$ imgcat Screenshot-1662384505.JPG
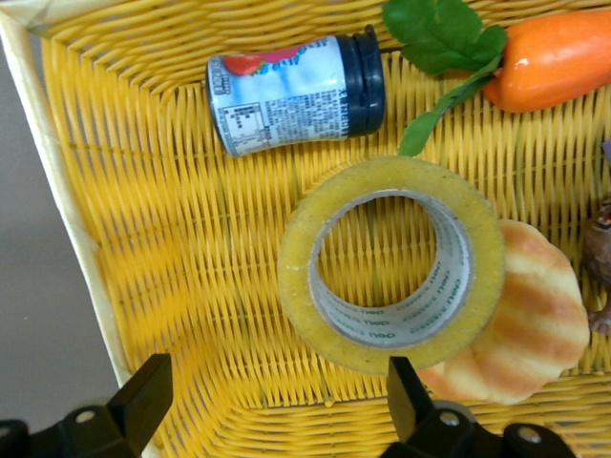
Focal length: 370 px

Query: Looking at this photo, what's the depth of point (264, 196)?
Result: about 228 millimetres
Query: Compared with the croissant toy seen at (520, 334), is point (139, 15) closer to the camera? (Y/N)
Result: Y
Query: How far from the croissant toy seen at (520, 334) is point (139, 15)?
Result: about 252 millimetres
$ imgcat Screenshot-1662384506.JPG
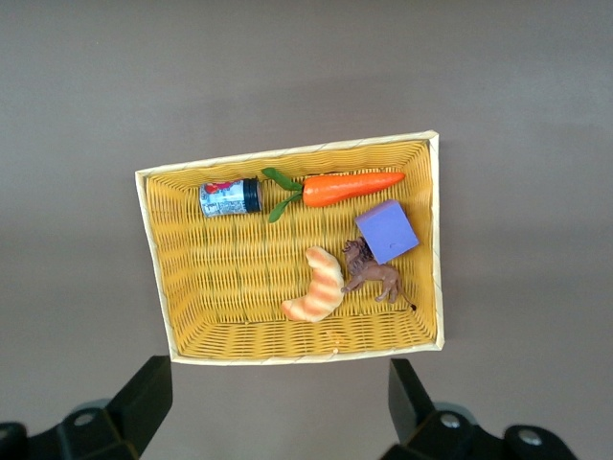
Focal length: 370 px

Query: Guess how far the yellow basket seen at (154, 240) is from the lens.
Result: about 504 millimetres
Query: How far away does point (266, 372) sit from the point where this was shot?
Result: about 595 millimetres
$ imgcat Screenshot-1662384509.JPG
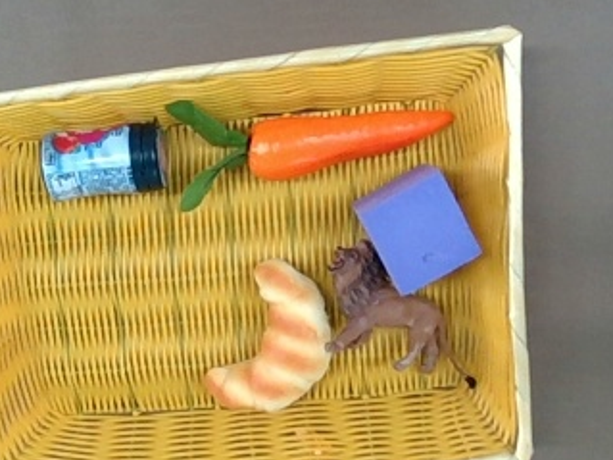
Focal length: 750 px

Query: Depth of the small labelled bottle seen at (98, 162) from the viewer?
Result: about 488 millimetres
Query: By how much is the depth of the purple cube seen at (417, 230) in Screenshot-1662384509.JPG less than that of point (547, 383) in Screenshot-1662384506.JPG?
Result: 77 millimetres
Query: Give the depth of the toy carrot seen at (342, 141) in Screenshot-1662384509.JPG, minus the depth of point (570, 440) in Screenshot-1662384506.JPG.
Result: -77 millimetres
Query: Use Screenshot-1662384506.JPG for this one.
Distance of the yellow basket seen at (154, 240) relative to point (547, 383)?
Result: about 625 millimetres
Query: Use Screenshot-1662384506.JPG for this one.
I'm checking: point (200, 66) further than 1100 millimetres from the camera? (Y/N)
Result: N
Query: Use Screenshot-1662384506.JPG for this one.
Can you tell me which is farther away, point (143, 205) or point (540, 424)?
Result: point (540, 424)
